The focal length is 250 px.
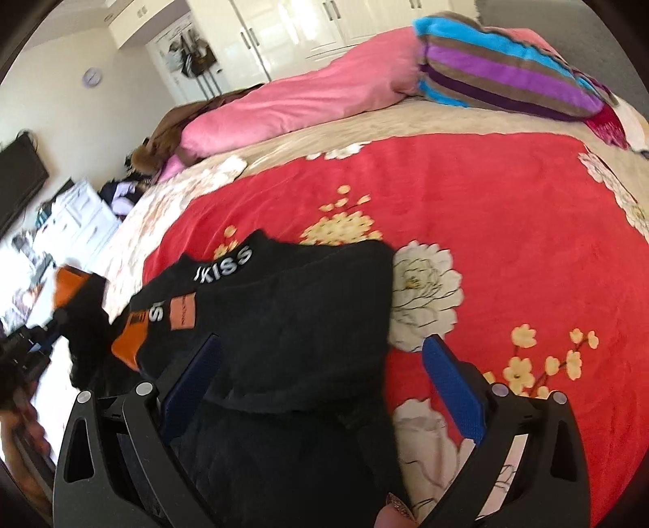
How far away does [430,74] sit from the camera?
1.509 feet

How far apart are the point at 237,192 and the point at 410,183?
1.011 feet

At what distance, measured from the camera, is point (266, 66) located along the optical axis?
1.782 metres

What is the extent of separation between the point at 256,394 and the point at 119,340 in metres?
0.219

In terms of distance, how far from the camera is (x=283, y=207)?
0.353m

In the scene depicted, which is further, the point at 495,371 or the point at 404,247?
the point at 404,247

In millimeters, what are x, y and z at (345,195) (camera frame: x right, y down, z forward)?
(31, -97, 327)

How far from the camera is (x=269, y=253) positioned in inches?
10.94

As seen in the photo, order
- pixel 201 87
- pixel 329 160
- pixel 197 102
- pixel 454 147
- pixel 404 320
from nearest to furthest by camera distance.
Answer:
pixel 404 320
pixel 454 147
pixel 329 160
pixel 197 102
pixel 201 87

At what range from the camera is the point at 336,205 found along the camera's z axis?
0.320m

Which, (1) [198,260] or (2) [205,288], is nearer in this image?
(2) [205,288]

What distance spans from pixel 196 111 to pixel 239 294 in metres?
0.990

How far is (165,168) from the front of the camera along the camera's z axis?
88.4 centimetres

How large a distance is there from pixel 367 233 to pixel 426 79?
0.579 m

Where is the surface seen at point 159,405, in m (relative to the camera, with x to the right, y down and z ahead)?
(-0.053, 0.045, 0.058)

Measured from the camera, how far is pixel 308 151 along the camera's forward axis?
0.509 m

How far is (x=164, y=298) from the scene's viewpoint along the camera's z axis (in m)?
0.296

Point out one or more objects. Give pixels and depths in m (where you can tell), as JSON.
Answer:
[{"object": "lifted cuff", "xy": [67, 284]}, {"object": "sweater", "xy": [292, 317], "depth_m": 0.216}]
